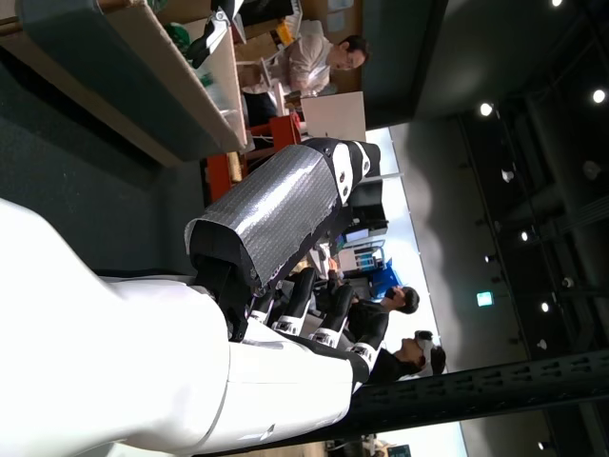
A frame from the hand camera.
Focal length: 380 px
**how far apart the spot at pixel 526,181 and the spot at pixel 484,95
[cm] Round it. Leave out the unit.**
141

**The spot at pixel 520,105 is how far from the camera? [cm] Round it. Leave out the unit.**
552

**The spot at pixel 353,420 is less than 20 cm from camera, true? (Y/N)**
N

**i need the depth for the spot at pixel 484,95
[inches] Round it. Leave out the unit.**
216

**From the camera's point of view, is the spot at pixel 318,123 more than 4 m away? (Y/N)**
N

